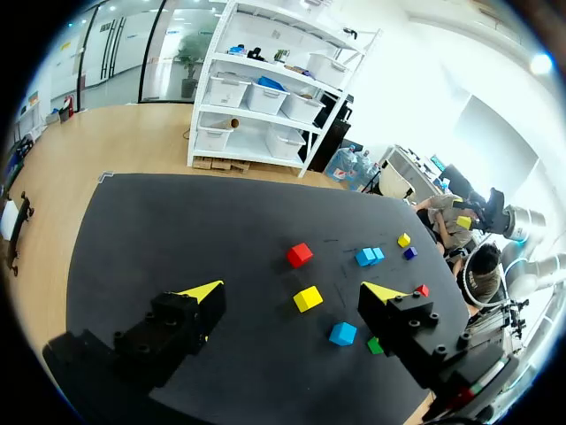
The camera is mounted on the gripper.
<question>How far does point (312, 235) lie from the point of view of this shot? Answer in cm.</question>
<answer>40.3 centimetres from the camera.</answer>
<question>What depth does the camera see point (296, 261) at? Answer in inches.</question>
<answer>Close to 12.6 inches.</answer>
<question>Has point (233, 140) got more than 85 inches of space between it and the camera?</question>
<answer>No</answer>
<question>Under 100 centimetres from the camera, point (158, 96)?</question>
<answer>No</answer>
